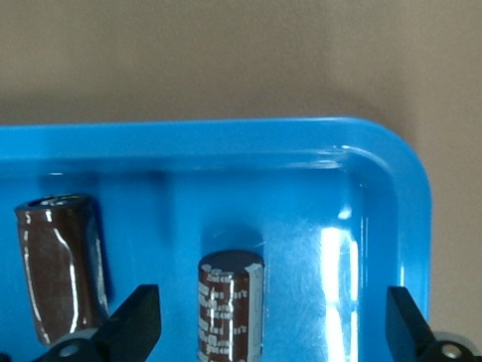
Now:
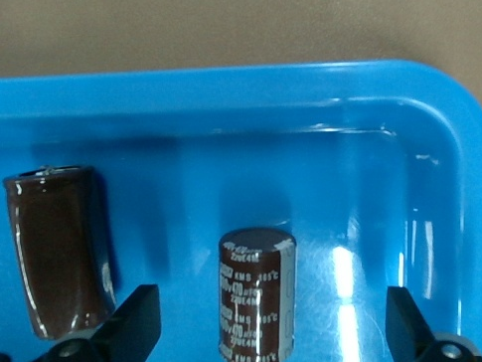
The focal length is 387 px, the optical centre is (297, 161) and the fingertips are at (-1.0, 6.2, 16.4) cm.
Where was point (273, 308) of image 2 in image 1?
[243, 322]
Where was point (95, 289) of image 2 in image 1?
[91, 303]
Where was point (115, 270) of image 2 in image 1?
[109, 283]
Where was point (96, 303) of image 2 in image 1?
[92, 315]
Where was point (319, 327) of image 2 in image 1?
[286, 337]
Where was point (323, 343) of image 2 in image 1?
[290, 351]
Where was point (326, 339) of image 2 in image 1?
[292, 347]
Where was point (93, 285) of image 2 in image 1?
[90, 300]
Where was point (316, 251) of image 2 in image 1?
[285, 270]
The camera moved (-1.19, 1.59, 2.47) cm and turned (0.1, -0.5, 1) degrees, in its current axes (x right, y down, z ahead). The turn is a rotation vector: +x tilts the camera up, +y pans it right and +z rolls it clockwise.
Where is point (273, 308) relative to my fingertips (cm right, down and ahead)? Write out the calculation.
In image 1: (243, 322)
Lens distortion: small
Corrected for the turn = (243, 322) rotated by (-0.1, 0.5, -1) degrees = (249, 323)
Parallax in x = 249 - 273 = -24 px
Pixels from centre = 249 - 297 = -48 px
Depth = (focal length × move right - pixels from centre × move ahead) / parallax = (387 × (-1.19) - (-48) × 2.47) / (-24) = (-460.53 - (-118.56)) / (-24) = -341.97 / (-24) = 14.2 cm
Right of the camera = (x - centre x) × depth / focal length = (273 - 297) × 14.2 / 387 = -0.9 cm
Down from the camera = (y - centre y) × depth / focal length = (308 - 161) × 14.2 / 387 = 5.4 cm
From the fingertips = (right, down, depth) - fingertips = (-0.9, 5.4, 14.2) - (-1.0, 6.2, 16.4) = (0.1, -0.8, -2.2) cm
Between the fingers? yes
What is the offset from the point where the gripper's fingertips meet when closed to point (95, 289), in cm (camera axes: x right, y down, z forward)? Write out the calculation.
In image 1: (91, 303)
Lens distortion: small
Corrected for the turn = (91, 303) rotated by (-0.1, 0.5, -1) degrees = (98, 307)
Parallax in y = 307 - 289 = 18 px
Pixels from centre = 307 - 161 = 146 px
Depth = (focal length × move down - pixels from centre × move ahead) / parallax = (387 × 1.59 - 146 × 2.47) / 18 = (615.33 - 360.62) / 18 = 254.71 / 18 = 14.2 cm
Right of the camera = (x - centre x) × depth / focal length = (95 - 297) × 14.2 / 387 = -7.4 cm
Down from the camera = (y - centre y) × depth / focal length = (289 - 161) × 14.2 / 387 = 4.7 cm
From the fingertips = (right, down, depth) - fingertips = (-7.4, 4.7, 14.2) - (-1.0, 6.2, 16.4) = (-6.4, -1.5, -2.2) cm
Between the fingers? no
